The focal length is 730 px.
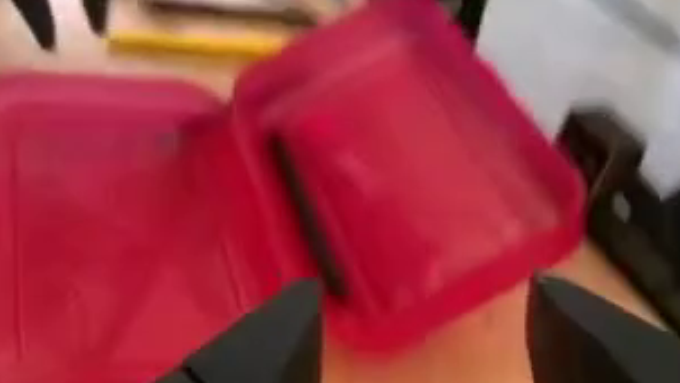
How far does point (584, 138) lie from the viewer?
439 millimetres

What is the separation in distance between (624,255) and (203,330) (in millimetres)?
244

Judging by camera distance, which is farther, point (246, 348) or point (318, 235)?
point (318, 235)

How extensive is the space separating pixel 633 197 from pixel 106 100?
32.2 cm

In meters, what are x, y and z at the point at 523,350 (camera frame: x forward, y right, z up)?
(0.370, 0.094, -0.081)

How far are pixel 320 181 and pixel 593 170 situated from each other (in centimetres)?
16.6

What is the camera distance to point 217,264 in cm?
39.2

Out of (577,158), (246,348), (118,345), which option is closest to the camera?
(246,348)

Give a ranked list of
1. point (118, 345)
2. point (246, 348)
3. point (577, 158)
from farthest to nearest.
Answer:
point (577, 158) > point (118, 345) > point (246, 348)

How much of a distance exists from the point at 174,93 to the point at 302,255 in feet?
0.490

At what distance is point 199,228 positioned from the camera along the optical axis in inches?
16.16

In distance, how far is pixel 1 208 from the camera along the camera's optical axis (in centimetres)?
39.2

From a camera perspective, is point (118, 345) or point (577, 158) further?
point (577, 158)

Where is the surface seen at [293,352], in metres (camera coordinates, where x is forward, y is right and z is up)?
(0.083, -0.005, -0.018)

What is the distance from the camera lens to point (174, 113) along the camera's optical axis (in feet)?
1.518

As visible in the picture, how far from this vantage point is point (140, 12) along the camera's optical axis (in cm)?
58.6

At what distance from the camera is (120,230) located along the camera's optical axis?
15.83 inches

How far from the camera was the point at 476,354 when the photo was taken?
36.6 cm

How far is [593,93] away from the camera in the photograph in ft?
7.009

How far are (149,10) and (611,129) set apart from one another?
370 mm

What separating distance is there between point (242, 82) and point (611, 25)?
91.64 inches

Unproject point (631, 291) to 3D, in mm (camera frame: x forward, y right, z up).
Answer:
(412, 167, -57)
